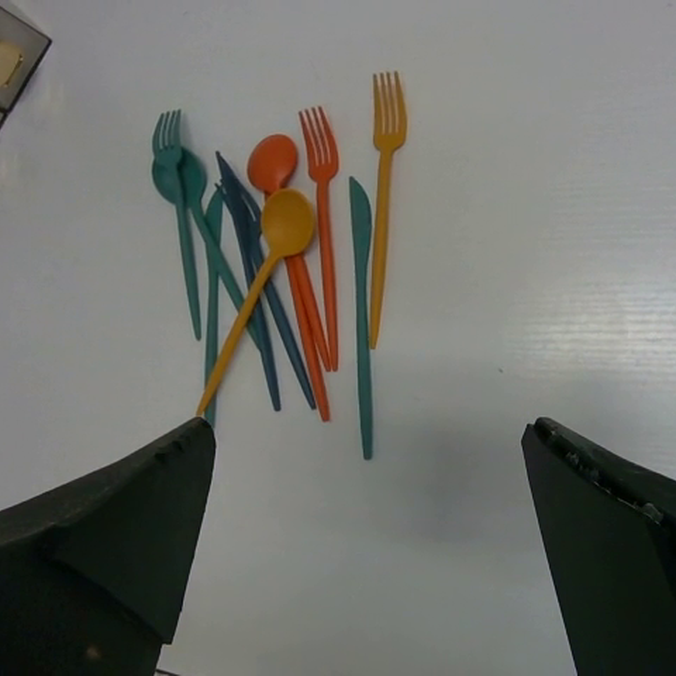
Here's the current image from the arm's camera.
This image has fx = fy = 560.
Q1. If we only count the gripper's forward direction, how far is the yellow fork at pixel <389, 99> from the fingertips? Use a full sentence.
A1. In the gripper's forward direction, the gap from the tips to the yellow fork at pixel <389, 99> measures 0.280 meters.

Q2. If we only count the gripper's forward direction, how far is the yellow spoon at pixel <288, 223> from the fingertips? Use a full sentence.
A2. In the gripper's forward direction, the gap from the tips to the yellow spoon at pixel <288, 223> measures 0.224 meters.

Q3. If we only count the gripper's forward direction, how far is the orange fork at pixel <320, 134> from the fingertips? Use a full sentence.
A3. In the gripper's forward direction, the gap from the tips to the orange fork at pixel <320, 134> measures 0.280 meters.

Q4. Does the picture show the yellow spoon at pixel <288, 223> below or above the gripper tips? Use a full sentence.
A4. In the picture, the yellow spoon at pixel <288, 223> is above the gripper tips.

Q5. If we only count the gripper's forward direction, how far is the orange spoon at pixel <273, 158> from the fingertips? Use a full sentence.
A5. In the gripper's forward direction, the gap from the tips to the orange spoon at pixel <273, 158> measures 0.271 meters.

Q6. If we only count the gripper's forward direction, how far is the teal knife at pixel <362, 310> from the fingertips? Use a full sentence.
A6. In the gripper's forward direction, the gap from the tips to the teal knife at pixel <362, 310> measures 0.177 meters.

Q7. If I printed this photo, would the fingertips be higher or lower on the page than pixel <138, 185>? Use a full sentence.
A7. In the photo, the fingertips appear lower than pixel <138, 185>.

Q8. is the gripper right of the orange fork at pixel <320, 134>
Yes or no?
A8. Yes.

